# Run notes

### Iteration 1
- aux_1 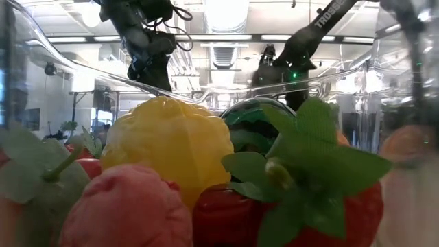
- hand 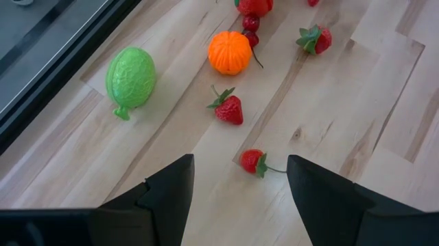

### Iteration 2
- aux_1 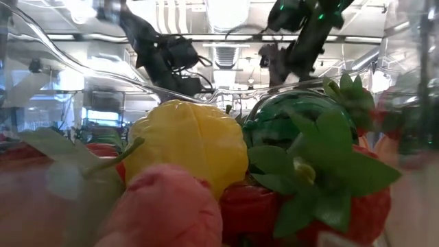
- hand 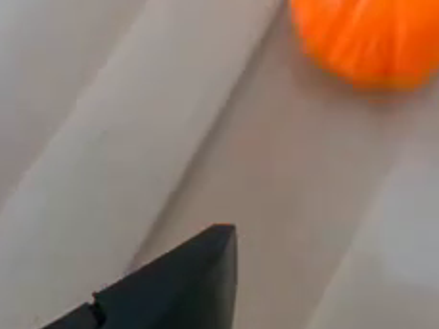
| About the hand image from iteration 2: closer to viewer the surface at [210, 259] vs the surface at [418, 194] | The surface at [210, 259] |
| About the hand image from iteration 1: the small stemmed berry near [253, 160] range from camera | 0.24 metres |
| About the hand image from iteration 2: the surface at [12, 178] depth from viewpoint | 0.18 metres |
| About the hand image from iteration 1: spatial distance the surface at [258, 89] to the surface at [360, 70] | 0.13 metres |
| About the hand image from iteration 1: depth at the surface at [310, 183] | 0.08 metres |
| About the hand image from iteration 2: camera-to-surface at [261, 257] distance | 0.18 metres |
